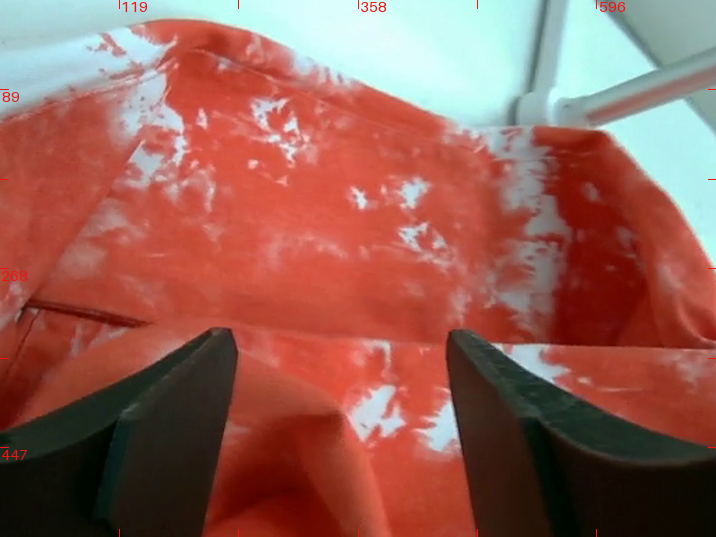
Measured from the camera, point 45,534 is 6 cm away.
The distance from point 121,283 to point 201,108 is 9 cm.
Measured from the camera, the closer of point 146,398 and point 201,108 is point 146,398.
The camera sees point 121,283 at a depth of 23 cm.
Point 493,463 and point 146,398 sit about 6 cm from each other.
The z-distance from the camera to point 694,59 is 34 cm.
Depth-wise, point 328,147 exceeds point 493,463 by 20 cm.
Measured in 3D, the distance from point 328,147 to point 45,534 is 26 cm.
